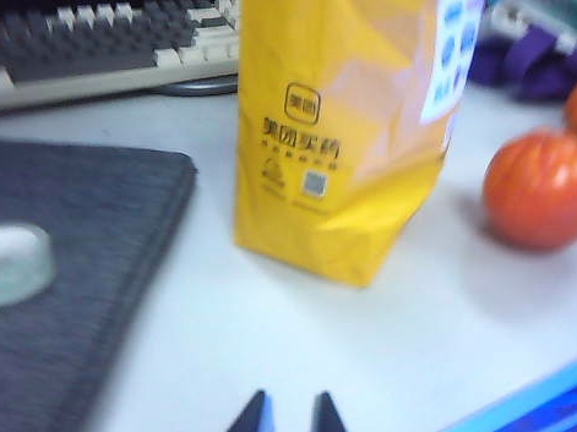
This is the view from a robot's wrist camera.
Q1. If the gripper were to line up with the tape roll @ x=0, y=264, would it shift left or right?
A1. Left, no doubt.

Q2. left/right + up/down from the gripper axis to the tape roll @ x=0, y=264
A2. You'd move 6.4 inches left and 3.6 inches down.

